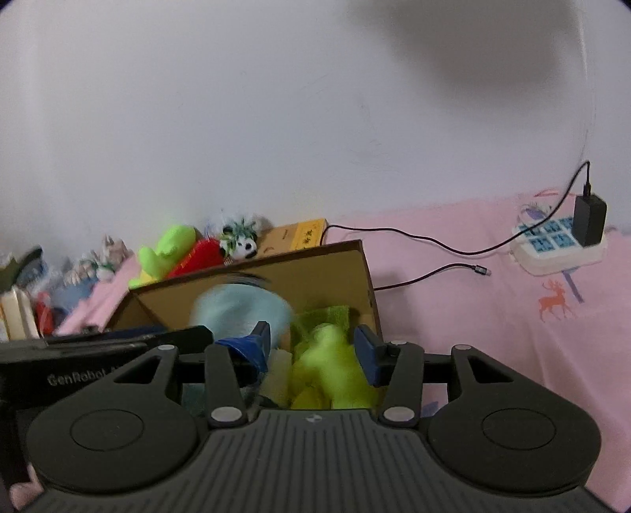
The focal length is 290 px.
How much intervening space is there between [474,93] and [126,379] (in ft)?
1.824

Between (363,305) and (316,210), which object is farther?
(316,210)

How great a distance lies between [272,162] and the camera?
0.521 m

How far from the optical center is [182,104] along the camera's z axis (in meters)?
0.466

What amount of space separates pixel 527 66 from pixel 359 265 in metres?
0.477

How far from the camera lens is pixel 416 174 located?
496 millimetres

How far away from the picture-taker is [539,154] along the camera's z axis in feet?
1.380

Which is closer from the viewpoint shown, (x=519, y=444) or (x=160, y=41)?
(x=519, y=444)

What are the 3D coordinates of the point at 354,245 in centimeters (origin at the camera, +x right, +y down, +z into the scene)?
(4.2, -1.2, 30.8)

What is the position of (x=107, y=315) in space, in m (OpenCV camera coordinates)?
(-0.447, 0.127, 0.509)

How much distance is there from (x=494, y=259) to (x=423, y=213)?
17.8cm

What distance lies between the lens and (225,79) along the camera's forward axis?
1.426 ft

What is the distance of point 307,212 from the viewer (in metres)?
0.573

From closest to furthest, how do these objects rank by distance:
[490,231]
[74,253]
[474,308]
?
[474,308] → [490,231] → [74,253]

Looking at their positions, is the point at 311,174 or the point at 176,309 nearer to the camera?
the point at 176,309

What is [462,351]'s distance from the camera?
81 mm

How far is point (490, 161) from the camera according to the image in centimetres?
45.5

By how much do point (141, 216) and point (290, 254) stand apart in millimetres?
516

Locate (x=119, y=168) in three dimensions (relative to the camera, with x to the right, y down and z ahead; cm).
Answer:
(-45.8, -20.6, 55.7)

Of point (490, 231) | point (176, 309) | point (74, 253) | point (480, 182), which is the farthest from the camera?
point (74, 253)

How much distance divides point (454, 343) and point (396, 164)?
0.330m

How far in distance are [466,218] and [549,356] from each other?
298 mm

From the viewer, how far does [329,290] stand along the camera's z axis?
34.1cm
